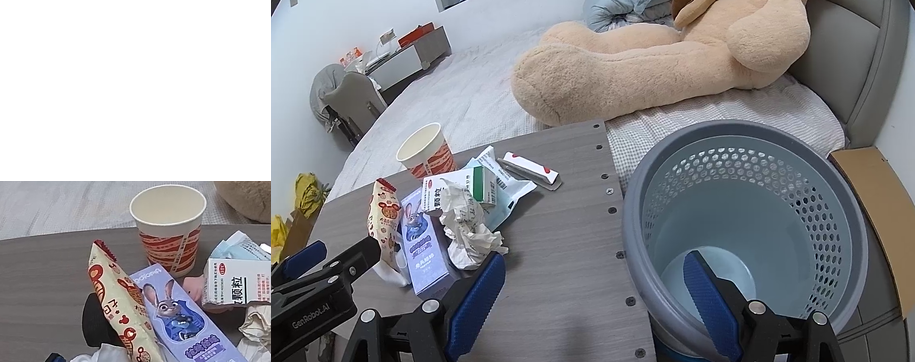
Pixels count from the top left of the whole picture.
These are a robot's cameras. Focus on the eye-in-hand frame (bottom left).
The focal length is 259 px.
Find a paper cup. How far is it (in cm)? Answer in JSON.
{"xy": [167, 227], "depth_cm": 21.8}
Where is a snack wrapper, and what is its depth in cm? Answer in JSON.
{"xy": [125, 312], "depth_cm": 17.4}
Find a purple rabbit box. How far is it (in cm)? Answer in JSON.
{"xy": [193, 338], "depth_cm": 19.9}
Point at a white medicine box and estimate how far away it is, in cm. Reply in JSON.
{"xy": [244, 281], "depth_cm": 20.2}
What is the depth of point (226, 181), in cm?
41.1
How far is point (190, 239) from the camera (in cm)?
24.0
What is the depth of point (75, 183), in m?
0.63
